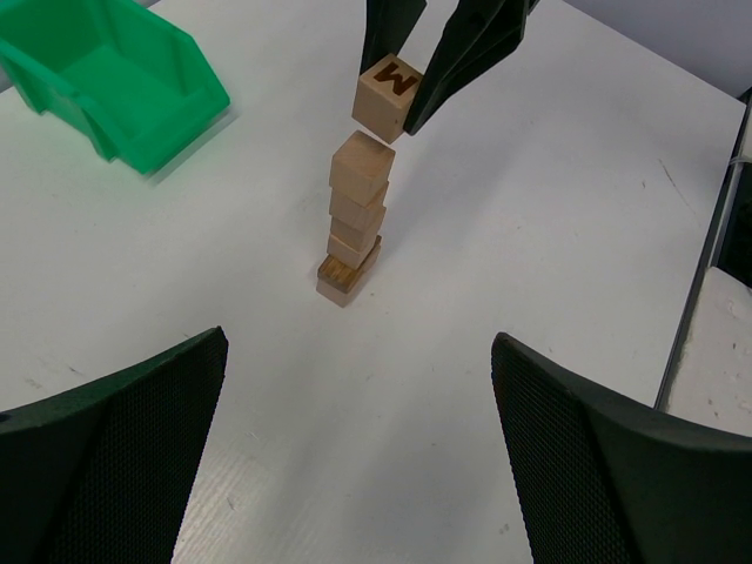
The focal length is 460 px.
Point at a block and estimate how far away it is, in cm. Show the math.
Position in the image: (388, 87)
Endpoints: (371, 130), (397, 57)
Apparent span = √((397 − 371)² + (130 − 57)²) = 77 px
Actual span ≈ 4.1 cm
Depth = focal length × actual span ÷ apparent span = 460 × 4.1 ÷ 77 = 24.5 cm
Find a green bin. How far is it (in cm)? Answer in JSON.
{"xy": [102, 64], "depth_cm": 48.2}
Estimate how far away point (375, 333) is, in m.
0.412
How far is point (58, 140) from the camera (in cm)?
43.9
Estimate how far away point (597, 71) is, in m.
0.637
